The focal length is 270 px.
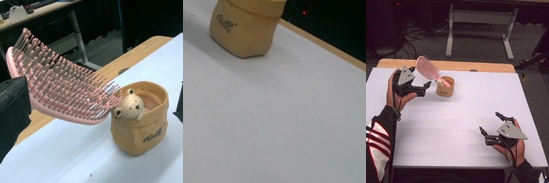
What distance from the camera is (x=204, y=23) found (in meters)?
0.383

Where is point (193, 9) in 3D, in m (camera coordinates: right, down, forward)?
(-0.129, -0.130, 0.418)

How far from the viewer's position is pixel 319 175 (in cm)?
20.8

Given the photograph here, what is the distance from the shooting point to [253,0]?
0.291 meters

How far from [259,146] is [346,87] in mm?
187

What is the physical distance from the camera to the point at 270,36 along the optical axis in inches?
13.13

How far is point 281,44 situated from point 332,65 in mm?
82

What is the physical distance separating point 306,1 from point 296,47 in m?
1.619

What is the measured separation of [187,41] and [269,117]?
15.3 centimetres

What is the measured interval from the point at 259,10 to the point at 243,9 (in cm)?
1.8

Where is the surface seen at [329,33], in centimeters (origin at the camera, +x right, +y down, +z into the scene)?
(36.2, -38.1, 181.0)

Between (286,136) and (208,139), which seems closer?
(208,139)

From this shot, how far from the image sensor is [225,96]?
0.254 meters

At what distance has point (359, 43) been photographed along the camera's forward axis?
5.555 feet

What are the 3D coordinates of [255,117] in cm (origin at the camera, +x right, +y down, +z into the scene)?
(-1.7, 2.3, 24.2)

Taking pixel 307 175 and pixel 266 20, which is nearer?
pixel 307 175

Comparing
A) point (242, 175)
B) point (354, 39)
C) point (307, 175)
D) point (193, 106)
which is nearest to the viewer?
point (242, 175)

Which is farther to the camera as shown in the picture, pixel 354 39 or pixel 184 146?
pixel 354 39

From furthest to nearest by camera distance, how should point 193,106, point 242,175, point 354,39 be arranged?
point 354,39
point 193,106
point 242,175

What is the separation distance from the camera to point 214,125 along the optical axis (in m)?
0.215

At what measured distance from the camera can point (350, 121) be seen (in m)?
0.290

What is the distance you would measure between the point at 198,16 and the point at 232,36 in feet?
0.386

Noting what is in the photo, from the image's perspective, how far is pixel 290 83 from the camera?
318 mm
